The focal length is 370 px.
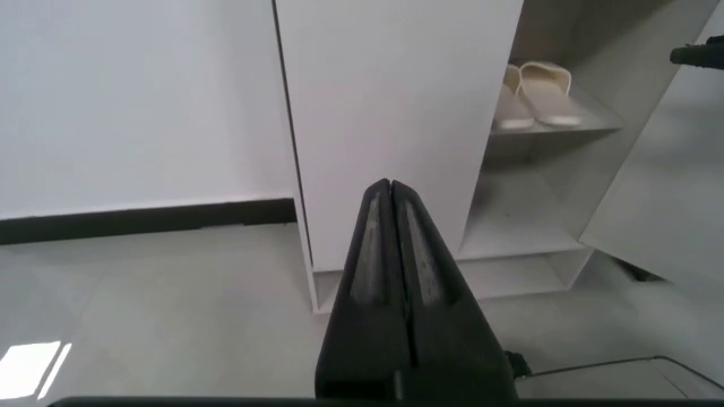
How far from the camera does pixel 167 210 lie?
0.592 meters

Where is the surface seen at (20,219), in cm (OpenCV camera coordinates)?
(-53.4, 1.6, 57.4)

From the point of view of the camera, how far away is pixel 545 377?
0.444m

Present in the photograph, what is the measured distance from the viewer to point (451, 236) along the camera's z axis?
1.501 feet

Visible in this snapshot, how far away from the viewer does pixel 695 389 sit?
441mm

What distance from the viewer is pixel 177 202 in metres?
0.590

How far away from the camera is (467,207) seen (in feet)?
1.390

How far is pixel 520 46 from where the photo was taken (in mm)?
507

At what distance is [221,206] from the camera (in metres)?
0.599
